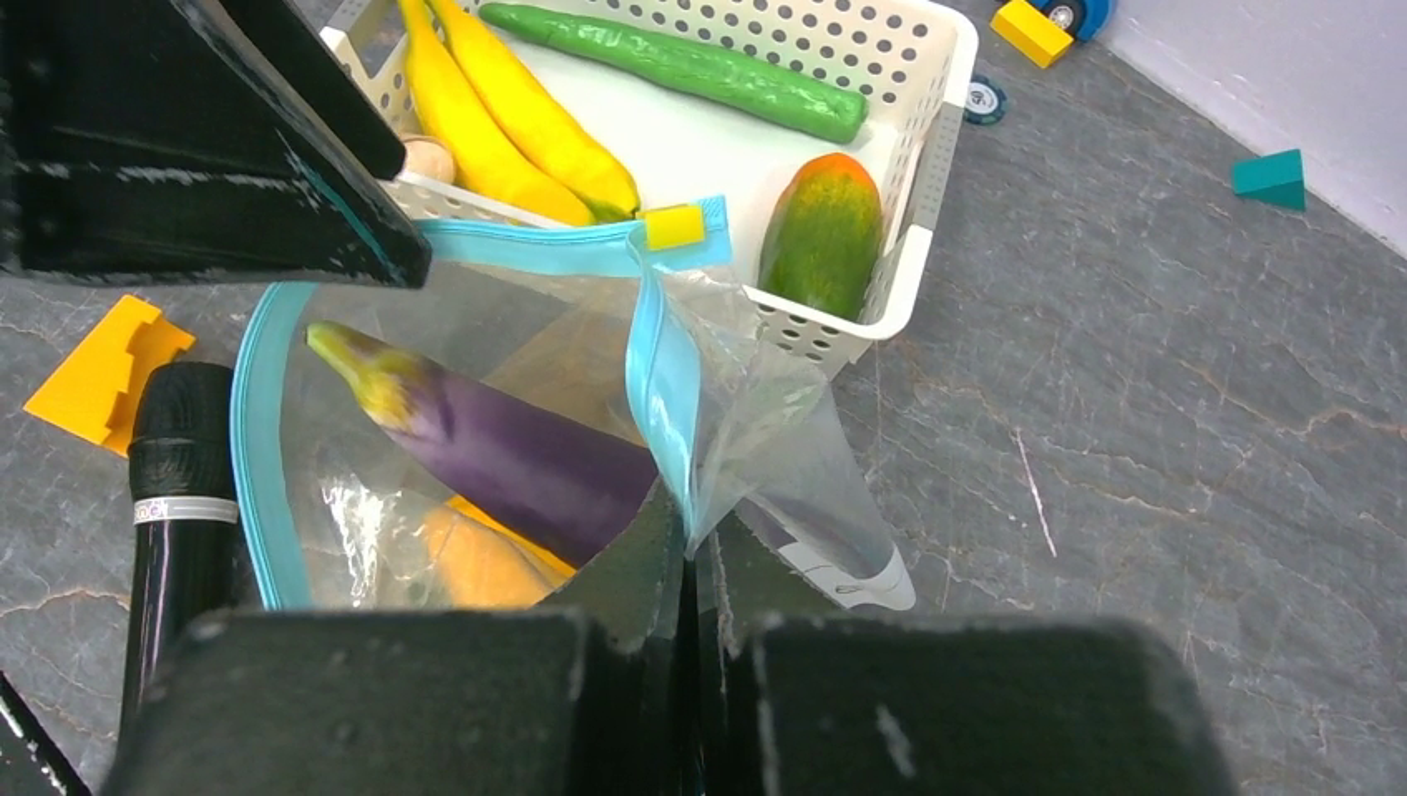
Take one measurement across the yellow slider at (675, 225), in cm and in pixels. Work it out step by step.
Physical size ≈ 1.4 cm
Endpoints: (646, 231), (703, 220)
Size in the image = √((703 − 646)² + (231 − 220)²) = 58 px
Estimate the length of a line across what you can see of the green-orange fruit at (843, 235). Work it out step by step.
Physical size ≈ 5.6 cm
Endpoints: (775, 212), (882, 249)
Size in the image = √((882 − 775)² + (249 − 212)²) = 113 px
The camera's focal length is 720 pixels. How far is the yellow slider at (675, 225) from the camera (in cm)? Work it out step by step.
Distance from the camera = focal length × physical size / size in the image = 720 × 1.4 / 58 = 17.4 cm
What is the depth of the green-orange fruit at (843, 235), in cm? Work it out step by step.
Distance from the camera = focal length × physical size / size in the image = 720 × 5.6 / 113 = 35.7 cm
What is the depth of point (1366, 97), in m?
0.443
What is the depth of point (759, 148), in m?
0.430
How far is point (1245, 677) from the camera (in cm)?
35.0
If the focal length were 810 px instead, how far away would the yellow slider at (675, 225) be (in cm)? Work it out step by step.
Distance from the camera = focal length × physical size / size in the image = 810 × 1.4 / 58 = 19.6 cm
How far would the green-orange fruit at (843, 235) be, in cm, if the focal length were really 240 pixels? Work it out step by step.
Distance from the camera = focal length × physical size / size in the image = 240 × 5.6 / 113 = 11.9 cm
